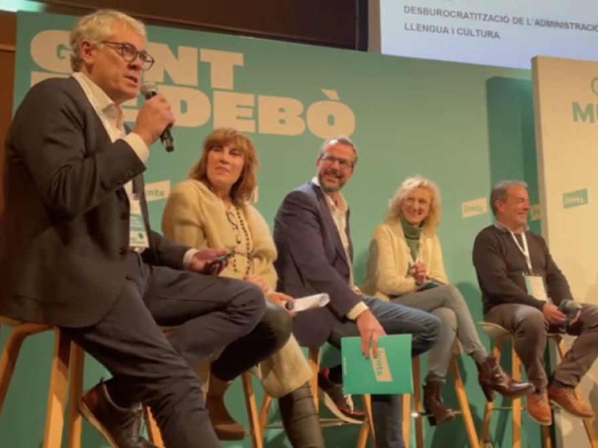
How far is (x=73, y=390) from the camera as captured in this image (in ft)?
6.43

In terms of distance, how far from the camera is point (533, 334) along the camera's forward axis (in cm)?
315

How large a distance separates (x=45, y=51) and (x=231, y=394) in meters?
1.70

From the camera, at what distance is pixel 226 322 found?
2079 mm

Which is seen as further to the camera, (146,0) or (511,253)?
(146,0)

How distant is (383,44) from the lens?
4.10 m

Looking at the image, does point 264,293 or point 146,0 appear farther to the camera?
point 146,0

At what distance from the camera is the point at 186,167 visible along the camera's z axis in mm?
3592

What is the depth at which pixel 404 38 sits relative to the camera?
4.14 metres

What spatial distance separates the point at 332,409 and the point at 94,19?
5.61 feet

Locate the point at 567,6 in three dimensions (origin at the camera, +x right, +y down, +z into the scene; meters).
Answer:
(1.51, -1.23, 4.43)

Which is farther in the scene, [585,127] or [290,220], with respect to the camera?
[585,127]

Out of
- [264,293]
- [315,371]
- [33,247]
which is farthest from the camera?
[315,371]

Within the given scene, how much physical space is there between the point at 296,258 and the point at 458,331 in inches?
28.8

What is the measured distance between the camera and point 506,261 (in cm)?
354

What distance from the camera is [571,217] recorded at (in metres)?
3.90

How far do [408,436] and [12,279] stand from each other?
5.37 ft

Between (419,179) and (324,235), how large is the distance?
0.67 metres

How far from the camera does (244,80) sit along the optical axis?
3752 millimetres

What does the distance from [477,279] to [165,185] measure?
5.15 ft

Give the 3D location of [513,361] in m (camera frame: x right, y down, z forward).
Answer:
(0.93, 0.59, 3.40)

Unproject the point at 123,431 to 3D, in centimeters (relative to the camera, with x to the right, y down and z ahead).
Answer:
(-42, 50, 192)

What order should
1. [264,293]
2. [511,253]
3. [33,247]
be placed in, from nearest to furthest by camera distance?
1. [33,247]
2. [264,293]
3. [511,253]
